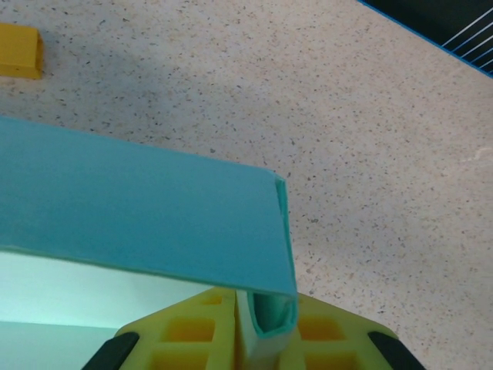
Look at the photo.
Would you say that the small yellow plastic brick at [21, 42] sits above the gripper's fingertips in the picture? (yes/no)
Yes.
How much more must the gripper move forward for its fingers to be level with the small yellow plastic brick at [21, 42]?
16.1 centimeters.
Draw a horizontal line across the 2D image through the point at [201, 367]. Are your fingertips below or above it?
Above.
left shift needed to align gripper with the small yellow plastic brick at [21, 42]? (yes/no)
Yes.
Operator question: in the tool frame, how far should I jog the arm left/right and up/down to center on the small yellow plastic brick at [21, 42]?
15.9 centimeters left; 7.1 centimeters up.
